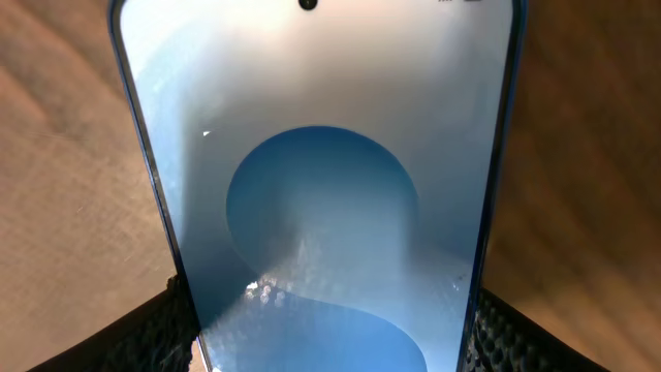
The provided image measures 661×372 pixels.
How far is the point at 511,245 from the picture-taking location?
0.09 meters

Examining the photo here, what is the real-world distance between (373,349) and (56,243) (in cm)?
9.5

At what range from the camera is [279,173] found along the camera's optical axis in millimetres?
74

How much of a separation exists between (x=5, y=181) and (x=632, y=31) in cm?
15.2

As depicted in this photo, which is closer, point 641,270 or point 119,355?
point 119,355

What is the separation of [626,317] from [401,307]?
0.07 meters

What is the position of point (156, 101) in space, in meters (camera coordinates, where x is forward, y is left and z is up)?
(0.068, 0.036, 0.017)

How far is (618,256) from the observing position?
90mm

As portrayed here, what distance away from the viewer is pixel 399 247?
7.9 cm

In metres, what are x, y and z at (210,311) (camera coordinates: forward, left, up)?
(0.088, 0.032, -0.033)

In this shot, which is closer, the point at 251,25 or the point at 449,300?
the point at 251,25

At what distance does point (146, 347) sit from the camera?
0.247 ft

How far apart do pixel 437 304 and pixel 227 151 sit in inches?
2.46

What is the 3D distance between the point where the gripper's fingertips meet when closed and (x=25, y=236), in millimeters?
90

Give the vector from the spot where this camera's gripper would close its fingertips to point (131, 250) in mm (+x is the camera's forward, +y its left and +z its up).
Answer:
(0, 57, 15)

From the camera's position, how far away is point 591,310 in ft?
0.32

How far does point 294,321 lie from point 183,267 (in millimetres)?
32

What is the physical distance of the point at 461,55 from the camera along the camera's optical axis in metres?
0.06

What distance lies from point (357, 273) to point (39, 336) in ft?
0.38

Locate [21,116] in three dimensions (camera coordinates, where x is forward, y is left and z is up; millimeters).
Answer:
(81, 76, 17)

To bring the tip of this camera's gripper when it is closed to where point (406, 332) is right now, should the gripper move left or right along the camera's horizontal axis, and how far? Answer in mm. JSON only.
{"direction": "right", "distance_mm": 20}

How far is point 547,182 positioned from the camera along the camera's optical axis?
0.08m

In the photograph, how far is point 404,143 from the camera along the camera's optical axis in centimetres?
7.0
